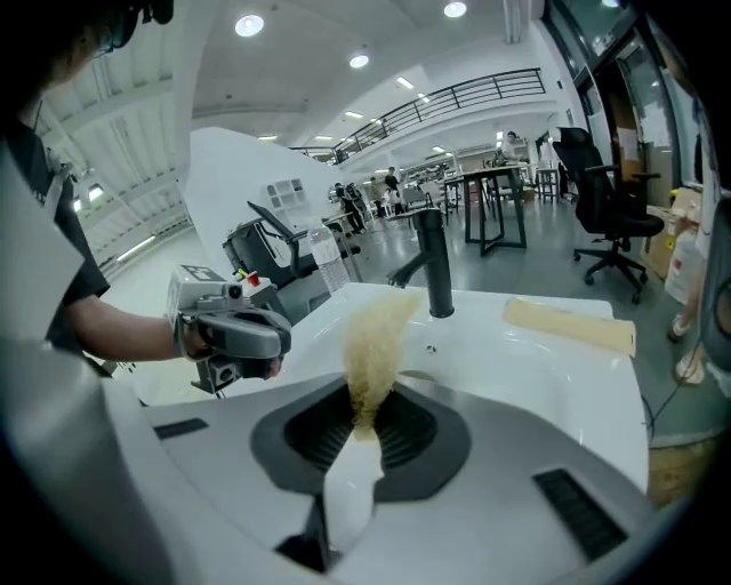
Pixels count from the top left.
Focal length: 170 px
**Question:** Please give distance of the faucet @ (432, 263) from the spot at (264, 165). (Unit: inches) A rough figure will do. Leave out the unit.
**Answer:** 177

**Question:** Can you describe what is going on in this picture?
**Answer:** A gripper is holding a brush with pale bristles over a white sink with a dark tap, and a person wearing a device on their hand is at the left. Behind the sink is a large, bright workspace with tables, an office chair, a treadmill-like machine and a few people in the distance. A railing runs along an upper level.

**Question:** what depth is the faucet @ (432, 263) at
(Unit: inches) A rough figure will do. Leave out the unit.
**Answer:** 10

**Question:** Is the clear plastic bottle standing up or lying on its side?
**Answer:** Standing up, leaning slightly in the view

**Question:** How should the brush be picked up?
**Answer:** By its white handle, not the bristles

